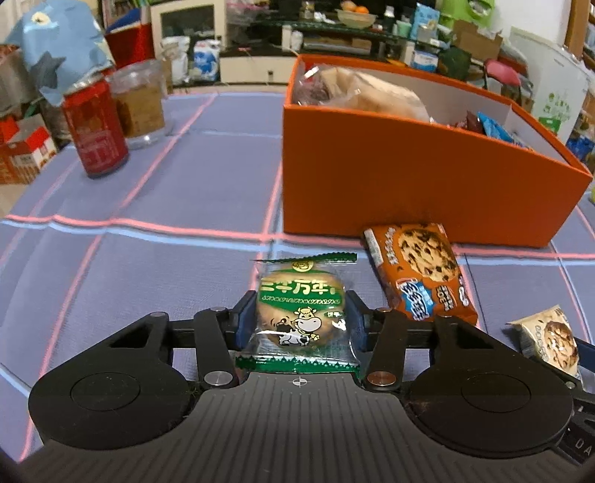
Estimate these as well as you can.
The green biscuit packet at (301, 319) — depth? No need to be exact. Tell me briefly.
0.13 m or so.
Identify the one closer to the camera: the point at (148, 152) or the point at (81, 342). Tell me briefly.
Pretty sure it's the point at (81, 342).
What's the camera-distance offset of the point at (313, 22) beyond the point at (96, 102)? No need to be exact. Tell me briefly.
It's 0.97 m deeper.
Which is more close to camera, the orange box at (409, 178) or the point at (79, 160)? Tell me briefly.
The nearer one is the orange box at (409, 178).
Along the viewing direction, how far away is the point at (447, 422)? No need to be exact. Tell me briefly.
I'd say 0.04 m.
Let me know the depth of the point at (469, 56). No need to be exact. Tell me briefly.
It's roughly 1.07 m from the lens.
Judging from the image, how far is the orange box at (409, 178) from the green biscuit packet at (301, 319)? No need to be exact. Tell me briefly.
Around 0.11 m, point to point.
